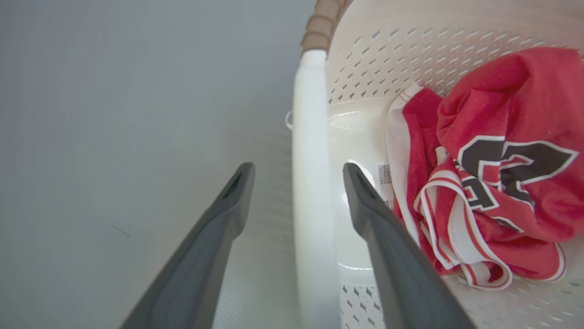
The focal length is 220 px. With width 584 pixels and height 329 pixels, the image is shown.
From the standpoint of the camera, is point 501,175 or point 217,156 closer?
point 501,175

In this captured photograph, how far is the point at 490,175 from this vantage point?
0.148m

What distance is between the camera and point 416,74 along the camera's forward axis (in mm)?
187

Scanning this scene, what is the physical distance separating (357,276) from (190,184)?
189mm

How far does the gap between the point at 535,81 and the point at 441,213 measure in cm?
10.5

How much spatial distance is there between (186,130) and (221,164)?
54mm

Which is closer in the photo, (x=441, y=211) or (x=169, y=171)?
(x=441, y=211)

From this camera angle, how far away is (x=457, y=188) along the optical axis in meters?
0.160

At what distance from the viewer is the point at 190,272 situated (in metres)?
0.065

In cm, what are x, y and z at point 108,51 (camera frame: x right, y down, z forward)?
(-20.3, -11.8, 24.0)

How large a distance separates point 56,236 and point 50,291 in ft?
0.199

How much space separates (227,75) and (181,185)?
13.1cm

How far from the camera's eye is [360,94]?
0.204 meters

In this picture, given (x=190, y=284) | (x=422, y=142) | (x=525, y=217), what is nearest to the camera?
(x=190, y=284)

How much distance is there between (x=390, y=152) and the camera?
0.205m

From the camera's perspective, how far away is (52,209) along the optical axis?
0.227 metres

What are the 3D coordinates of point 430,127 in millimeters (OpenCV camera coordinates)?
(127, -27, 201)

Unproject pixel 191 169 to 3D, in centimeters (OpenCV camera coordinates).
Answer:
(-10.7, 1.3, 24.0)

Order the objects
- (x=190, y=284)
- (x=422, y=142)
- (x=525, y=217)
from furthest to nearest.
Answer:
1. (x=422, y=142)
2. (x=525, y=217)
3. (x=190, y=284)

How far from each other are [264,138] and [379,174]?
12.4 cm

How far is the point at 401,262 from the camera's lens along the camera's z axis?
63mm

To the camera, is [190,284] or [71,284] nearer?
[190,284]

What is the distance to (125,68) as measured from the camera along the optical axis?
0.246 metres
